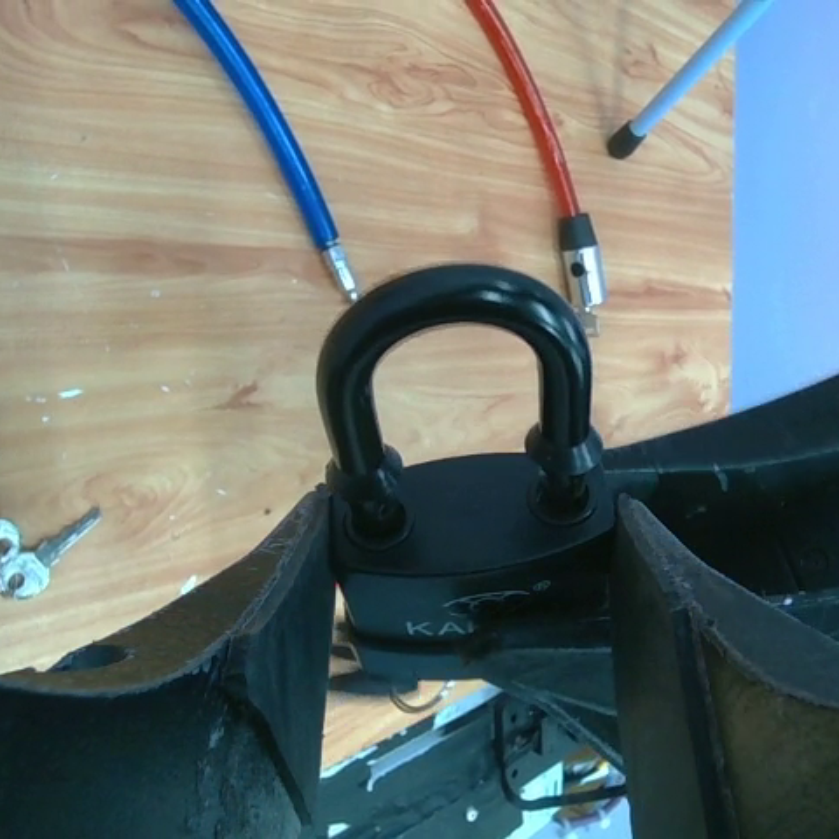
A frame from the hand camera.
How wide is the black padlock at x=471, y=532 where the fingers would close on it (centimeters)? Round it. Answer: Roughly 4 cm
